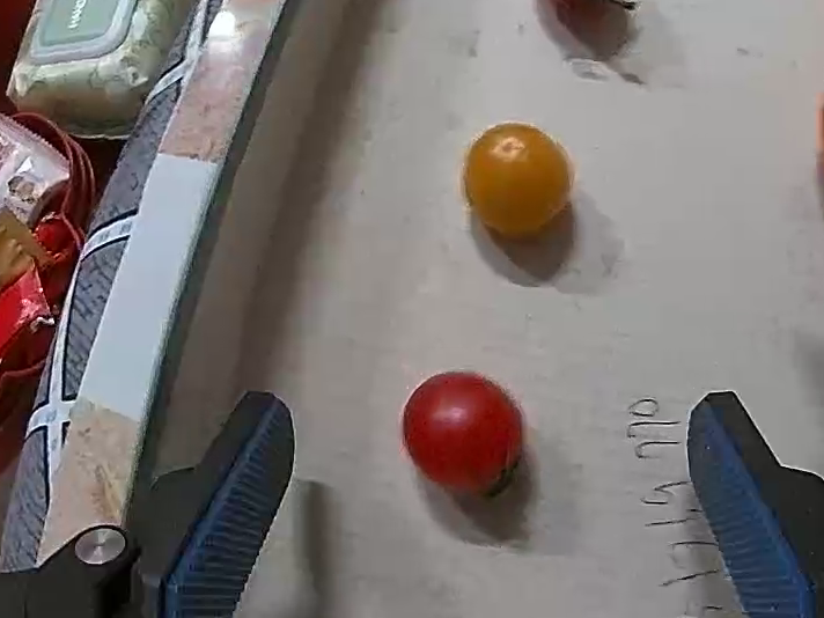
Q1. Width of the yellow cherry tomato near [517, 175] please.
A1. 21 mm

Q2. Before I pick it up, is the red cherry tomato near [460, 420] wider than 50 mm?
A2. No

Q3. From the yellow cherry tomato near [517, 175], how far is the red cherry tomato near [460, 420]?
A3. 46 mm

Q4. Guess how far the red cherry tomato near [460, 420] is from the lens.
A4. 117 mm

